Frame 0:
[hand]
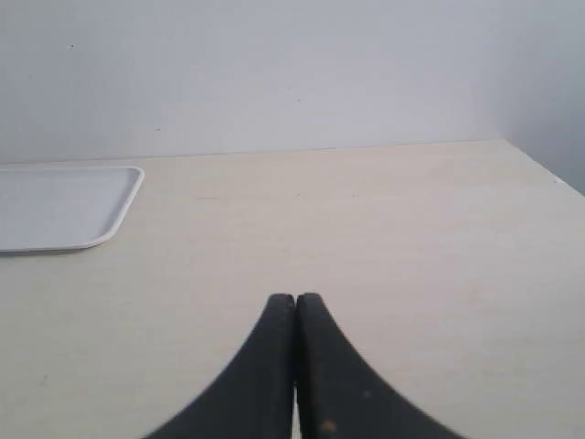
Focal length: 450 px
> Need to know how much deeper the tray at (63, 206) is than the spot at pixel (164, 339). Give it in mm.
185 mm.
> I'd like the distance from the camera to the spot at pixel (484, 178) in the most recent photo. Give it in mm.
619 mm.
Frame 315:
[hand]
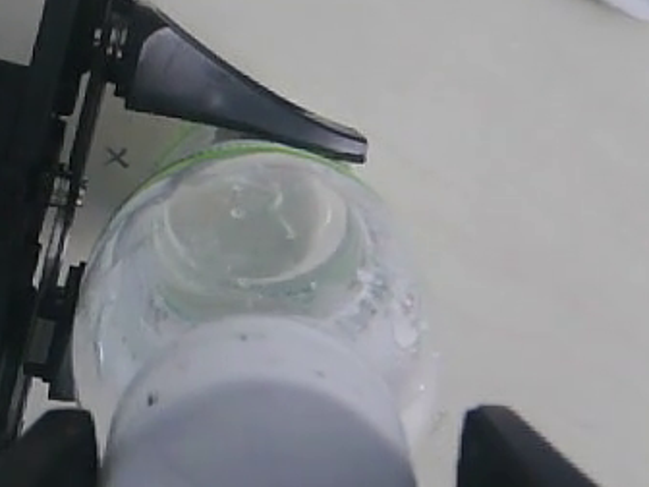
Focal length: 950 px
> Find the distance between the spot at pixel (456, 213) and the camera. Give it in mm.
352 mm.
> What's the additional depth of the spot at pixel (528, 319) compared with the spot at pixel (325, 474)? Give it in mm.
254 mm.
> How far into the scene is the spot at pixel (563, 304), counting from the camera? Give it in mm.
358 mm.
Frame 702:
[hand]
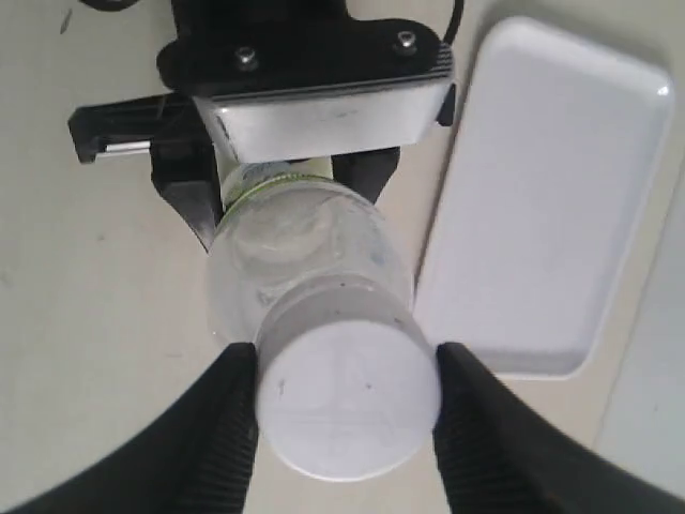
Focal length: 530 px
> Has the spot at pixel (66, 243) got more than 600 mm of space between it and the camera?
No.
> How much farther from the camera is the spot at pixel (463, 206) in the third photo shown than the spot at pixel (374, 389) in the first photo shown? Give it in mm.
312 mm.
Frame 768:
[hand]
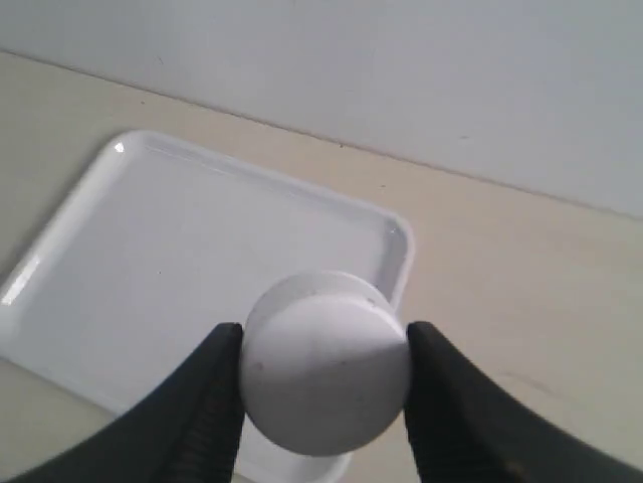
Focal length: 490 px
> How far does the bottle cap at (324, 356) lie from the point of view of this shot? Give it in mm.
98 mm.
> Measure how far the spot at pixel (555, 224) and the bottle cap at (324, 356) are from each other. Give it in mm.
314 mm.
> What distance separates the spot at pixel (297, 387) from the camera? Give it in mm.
86 mm.
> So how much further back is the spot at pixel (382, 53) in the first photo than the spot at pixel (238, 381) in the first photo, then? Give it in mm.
569 mm.
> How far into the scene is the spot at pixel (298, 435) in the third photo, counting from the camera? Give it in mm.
80 mm.
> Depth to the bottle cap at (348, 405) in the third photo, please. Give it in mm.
98 mm.
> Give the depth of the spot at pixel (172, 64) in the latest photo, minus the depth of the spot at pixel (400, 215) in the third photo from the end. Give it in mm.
59 mm.
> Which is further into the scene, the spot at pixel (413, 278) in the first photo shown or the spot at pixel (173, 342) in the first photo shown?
The spot at pixel (413, 278) in the first photo shown.
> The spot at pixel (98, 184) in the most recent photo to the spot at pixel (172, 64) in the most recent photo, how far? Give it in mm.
114 mm.
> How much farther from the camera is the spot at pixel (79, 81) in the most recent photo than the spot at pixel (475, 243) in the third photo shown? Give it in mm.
64 mm.
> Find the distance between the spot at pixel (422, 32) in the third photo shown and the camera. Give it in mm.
160 mm.
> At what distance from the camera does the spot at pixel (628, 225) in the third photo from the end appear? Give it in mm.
360 mm.
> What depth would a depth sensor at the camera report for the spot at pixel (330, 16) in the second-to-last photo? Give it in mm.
179 mm.
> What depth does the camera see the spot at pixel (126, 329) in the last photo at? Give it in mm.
342 mm.
